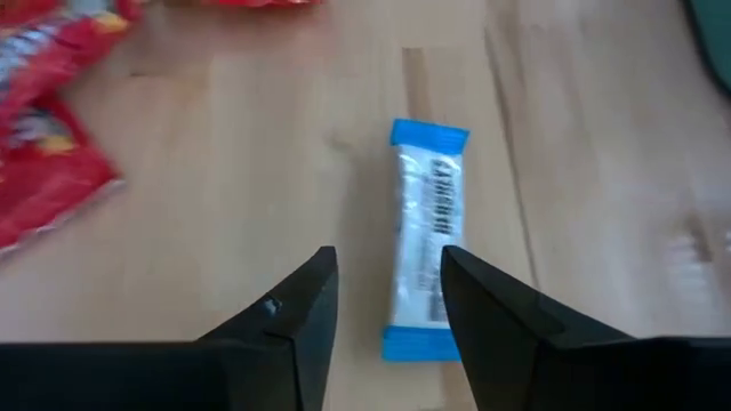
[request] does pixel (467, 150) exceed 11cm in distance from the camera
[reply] yep
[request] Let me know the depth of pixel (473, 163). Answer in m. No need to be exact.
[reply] That's 0.16m.
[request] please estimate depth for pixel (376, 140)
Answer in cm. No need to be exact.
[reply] Around 16cm.
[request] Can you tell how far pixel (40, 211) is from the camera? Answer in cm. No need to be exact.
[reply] The depth is 14cm.
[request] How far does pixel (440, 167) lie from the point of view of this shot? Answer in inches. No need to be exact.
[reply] The camera is 6in from pixel (440, 167).
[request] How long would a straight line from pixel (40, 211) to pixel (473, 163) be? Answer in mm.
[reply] Roughly 171mm in a straight line.
